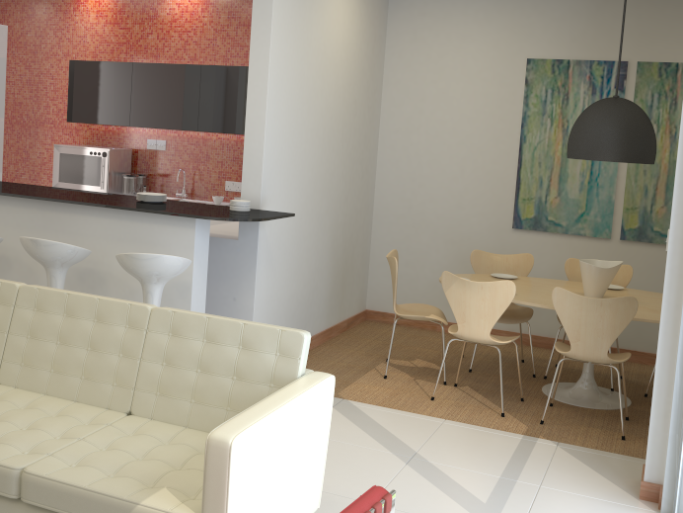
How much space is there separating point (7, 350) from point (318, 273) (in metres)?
3.32

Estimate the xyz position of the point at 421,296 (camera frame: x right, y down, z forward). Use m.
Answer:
(0.75, 0.37, 8.29)

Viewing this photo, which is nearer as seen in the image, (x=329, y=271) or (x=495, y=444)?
(x=495, y=444)

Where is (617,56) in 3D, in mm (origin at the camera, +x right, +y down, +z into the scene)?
(2328, -1689, 7457)

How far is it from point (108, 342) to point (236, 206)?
1963 millimetres

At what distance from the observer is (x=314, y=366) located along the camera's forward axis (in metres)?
6.74

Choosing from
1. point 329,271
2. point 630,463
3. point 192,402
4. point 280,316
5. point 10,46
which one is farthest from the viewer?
point 10,46

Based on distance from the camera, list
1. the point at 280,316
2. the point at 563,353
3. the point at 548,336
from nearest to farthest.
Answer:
1. the point at 563,353
2. the point at 280,316
3. the point at 548,336

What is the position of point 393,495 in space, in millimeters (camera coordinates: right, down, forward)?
(142, 664, 2499)

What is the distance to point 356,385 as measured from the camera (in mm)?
6320

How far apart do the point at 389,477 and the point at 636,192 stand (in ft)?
13.0

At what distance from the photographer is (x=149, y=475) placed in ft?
11.0

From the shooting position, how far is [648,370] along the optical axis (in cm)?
747

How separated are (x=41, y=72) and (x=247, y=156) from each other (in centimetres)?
469

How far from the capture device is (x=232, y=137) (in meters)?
8.83

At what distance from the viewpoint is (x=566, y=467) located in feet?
16.7

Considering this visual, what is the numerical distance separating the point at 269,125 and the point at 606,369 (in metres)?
3.51

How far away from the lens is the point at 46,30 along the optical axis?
950 centimetres

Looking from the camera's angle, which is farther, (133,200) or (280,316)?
(280,316)

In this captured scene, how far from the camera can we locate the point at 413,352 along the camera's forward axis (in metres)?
7.41

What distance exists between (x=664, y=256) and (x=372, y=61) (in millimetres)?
3004

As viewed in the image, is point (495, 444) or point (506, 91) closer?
point (495, 444)

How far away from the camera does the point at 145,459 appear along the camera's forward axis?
355 cm
